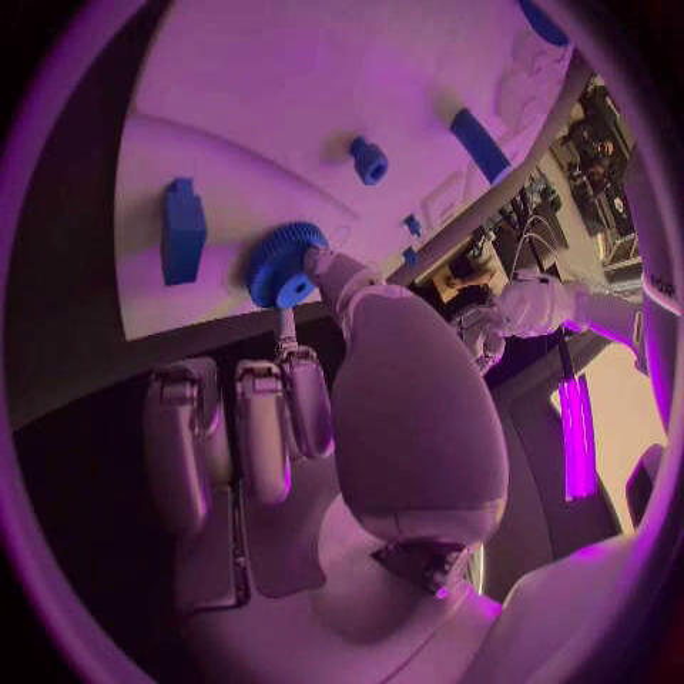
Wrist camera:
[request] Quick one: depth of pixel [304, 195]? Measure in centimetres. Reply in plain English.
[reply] It's roughly 9.1 centimeters from the lens.
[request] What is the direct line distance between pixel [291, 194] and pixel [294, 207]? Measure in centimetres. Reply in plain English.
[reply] I'd say 1.0 centimeters.
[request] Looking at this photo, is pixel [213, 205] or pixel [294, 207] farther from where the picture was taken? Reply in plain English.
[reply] It would be pixel [294, 207].
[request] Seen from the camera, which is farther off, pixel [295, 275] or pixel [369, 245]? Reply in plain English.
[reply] Farther: pixel [369, 245]
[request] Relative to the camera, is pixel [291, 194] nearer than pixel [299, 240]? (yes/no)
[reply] Yes
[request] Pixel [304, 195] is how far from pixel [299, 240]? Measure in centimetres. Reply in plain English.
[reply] About 2.2 centimeters, straight-line.
